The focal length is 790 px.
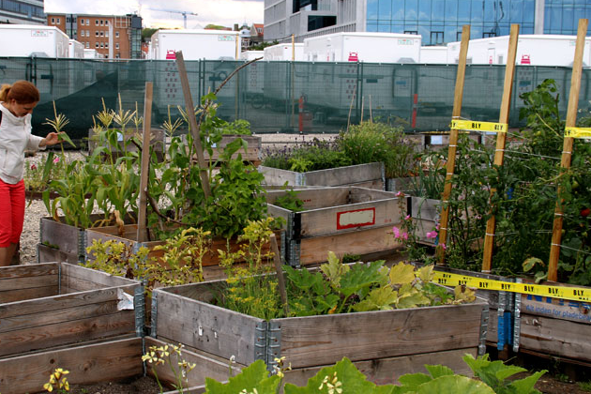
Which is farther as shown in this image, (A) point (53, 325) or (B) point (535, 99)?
(B) point (535, 99)

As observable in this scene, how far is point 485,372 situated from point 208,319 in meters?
2.12

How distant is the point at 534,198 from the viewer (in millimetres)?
5169

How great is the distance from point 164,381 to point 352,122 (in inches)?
700

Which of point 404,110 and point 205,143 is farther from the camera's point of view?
point 404,110

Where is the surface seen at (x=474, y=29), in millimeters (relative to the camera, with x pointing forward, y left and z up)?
(73631, -16350, 15351)

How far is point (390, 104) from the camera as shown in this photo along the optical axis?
73.8 feet

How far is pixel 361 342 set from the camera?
3882mm

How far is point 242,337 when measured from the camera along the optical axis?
3.73 m

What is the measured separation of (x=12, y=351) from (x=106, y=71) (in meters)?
17.0

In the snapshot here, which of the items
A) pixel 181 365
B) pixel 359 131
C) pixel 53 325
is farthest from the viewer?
pixel 359 131

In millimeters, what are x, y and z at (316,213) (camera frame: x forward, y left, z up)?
(6536, -172, -135)

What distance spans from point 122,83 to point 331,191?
13328 mm

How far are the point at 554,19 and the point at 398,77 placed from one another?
5688 cm

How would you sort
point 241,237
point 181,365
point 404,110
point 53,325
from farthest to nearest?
point 404,110
point 241,237
point 53,325
point 181,365

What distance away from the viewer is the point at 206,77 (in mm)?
20901

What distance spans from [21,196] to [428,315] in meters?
3.42

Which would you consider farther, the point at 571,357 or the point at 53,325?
the point at 571,357

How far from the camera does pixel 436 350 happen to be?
163 inches

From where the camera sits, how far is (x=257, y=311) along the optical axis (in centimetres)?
401

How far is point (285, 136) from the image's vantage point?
22471 millimetres

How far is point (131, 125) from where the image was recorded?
17.3 m

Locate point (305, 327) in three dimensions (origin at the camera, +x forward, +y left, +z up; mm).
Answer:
(3726, -45, -614)
